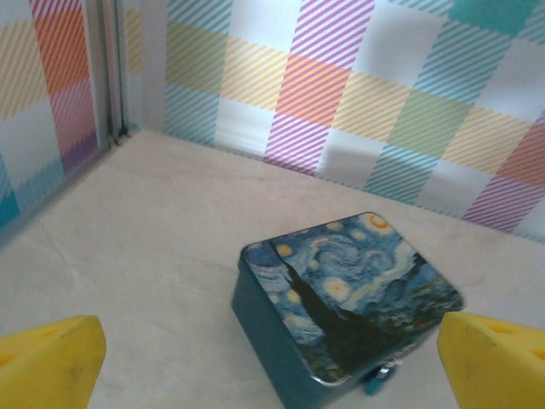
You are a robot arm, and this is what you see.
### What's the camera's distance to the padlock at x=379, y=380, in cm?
About 27.6 centimeters.

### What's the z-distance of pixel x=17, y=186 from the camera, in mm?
About 395 millimeters.

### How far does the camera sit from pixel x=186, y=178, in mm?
About 464 millimeters.

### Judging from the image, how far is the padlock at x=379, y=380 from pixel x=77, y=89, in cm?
About 50.1 centimeters.

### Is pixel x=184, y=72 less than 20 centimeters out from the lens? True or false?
False.

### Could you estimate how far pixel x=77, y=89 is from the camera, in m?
About 0.455 meters.

